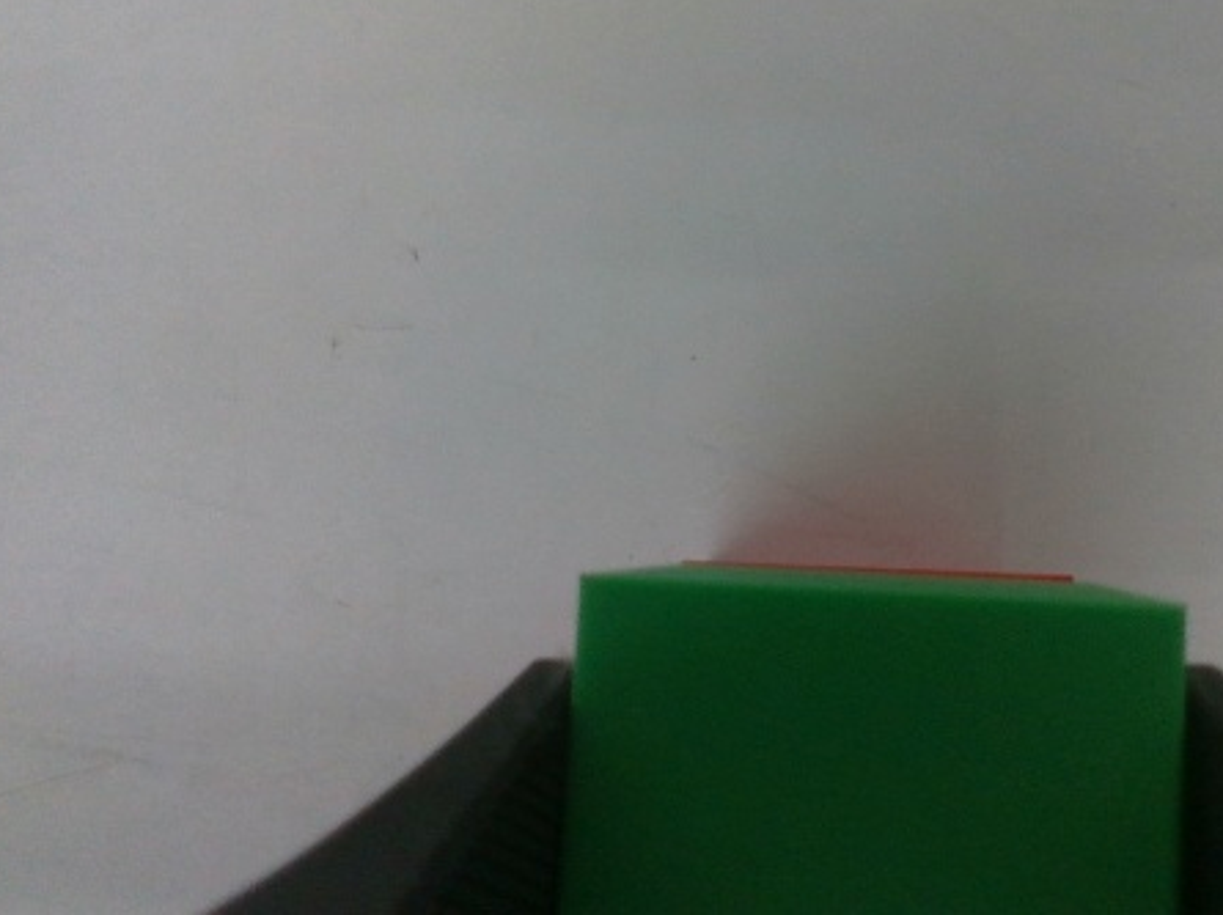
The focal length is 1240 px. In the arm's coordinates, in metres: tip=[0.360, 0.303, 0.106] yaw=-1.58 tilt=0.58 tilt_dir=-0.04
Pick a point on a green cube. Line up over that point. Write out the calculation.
Green cube: pixel (878, 748)
Where the gripper would land: (858, 761)
Error right in the picture ≈ 0.000 m
Error up in the picture ≈ 0.002 m
Picture right, in the arm's axes = (cos(yaw), sin(yaw)) = (cos(-1.58), sin(-1.58)) = (-0.009, -1.000)
Picture up, in the arm's axes = (-sin(yaw), cos(yaw)) = (1.000, -0.009)
Move = error right × picture right + error up × picture up = 0.000 × (-0.009, -1.000) + 0.002 × (1.000, -0.009) = (0.002, 0.000) m
Goal = tip + move = (0.360, 0.303) + (0.002, 0.000) = (0.362, 0.303) m
Length of the move = √(0.002² + 0.000²) = 0.002 m
Lined up before moving (within 0.02 m)? 0.002 < 0.02, so yes
